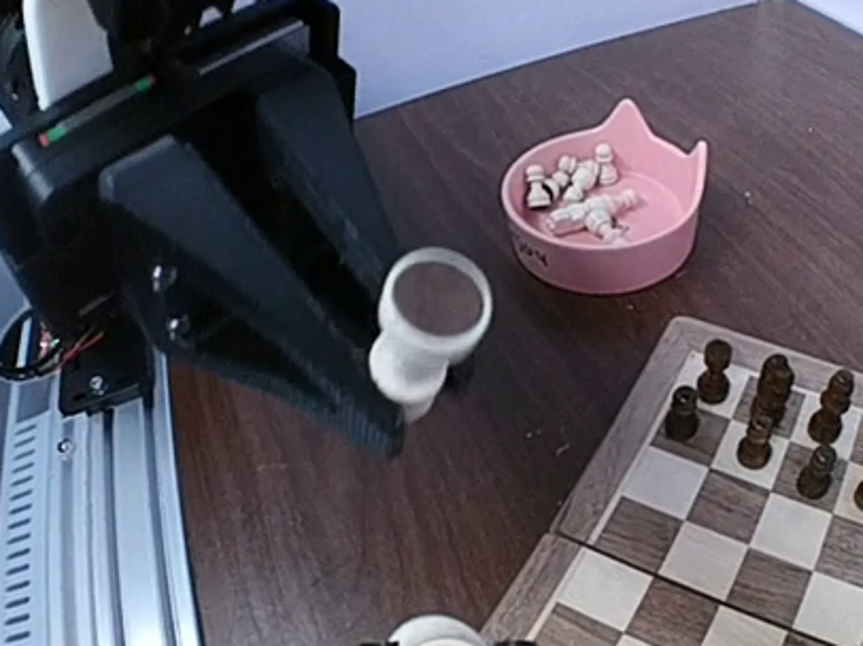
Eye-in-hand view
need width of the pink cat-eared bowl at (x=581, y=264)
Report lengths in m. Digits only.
0.133

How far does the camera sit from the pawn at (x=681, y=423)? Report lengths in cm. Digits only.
31.3

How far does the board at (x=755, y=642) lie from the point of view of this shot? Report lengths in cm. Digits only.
24.1

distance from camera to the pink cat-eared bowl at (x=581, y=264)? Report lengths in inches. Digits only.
16.3

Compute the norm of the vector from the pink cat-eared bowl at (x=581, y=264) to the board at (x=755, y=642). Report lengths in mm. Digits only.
235

